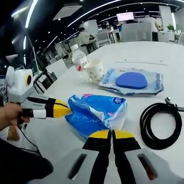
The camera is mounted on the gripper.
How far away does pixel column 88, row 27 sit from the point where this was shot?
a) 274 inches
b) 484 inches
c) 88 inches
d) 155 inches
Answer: d)
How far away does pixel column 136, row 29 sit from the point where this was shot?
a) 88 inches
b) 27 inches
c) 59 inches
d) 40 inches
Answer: b)
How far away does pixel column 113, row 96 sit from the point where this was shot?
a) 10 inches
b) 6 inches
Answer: a)
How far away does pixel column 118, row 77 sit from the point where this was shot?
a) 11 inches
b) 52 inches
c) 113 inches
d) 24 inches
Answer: a)
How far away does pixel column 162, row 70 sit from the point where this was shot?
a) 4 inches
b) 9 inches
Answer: b)
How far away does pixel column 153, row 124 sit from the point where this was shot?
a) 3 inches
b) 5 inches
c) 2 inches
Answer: b)
